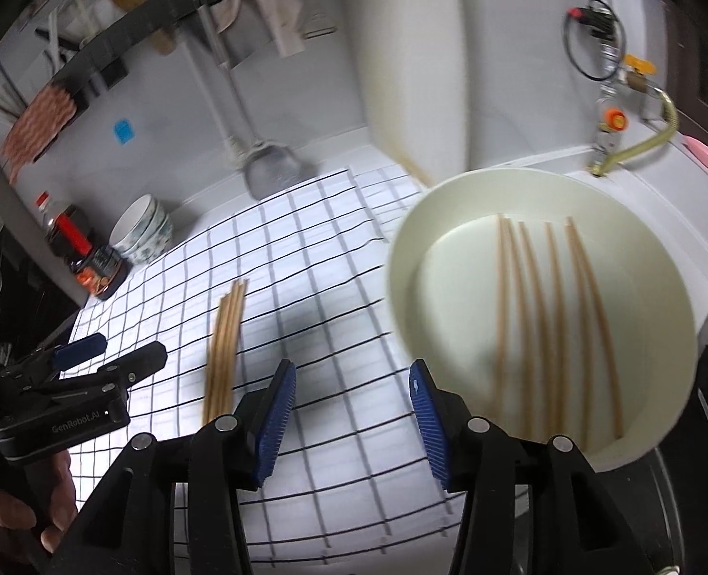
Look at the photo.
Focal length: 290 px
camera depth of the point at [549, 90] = 0.261 metres
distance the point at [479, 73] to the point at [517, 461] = 0.343 metres
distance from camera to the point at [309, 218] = 0.401 metres
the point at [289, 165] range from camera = 0.427 metres
